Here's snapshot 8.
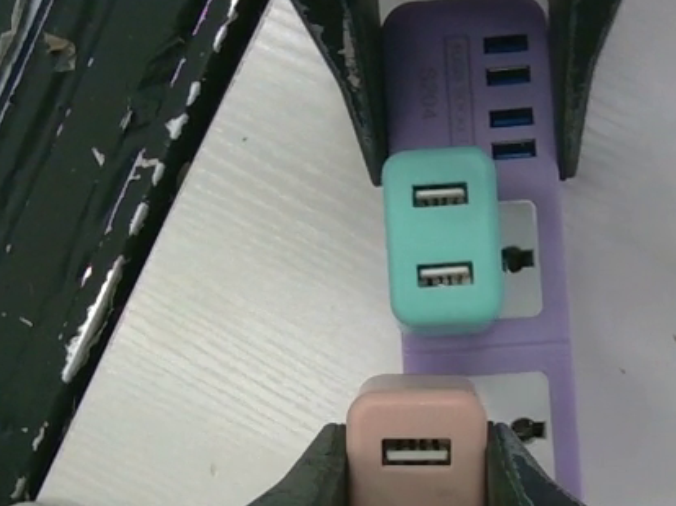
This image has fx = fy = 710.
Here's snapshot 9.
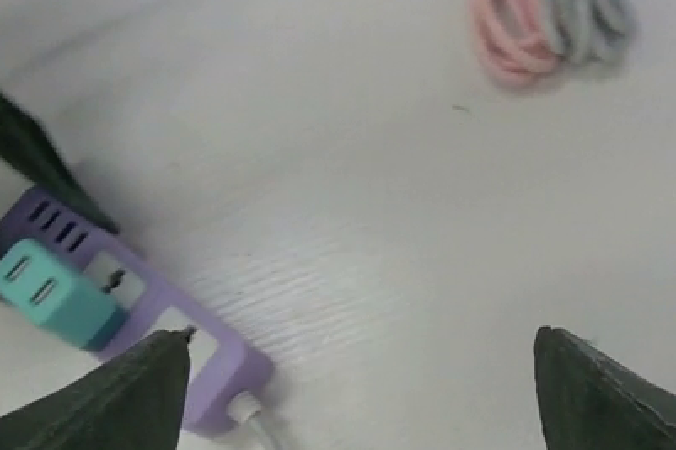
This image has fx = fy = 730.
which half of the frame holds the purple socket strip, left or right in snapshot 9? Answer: left
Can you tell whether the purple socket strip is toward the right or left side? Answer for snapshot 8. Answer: right
